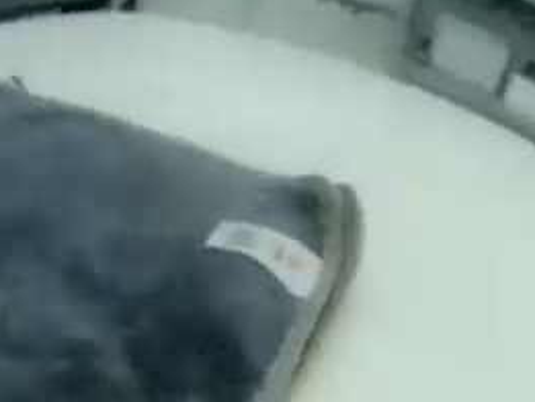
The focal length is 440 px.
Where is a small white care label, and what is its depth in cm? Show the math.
Pixel: (267, 255)
Opposite edges: (219, 224), (317, 280)
Size in pixels = √((317 - 219)² + (280 - 224)²) = 113 px
Physical size ≈ 5.4 cm
Distance = focal length × physical size / size in pixels = 440 × 5.4 / 113 = 21.0 cm
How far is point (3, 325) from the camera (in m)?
0.138
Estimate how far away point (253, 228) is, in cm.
21.3
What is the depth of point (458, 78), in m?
1.826
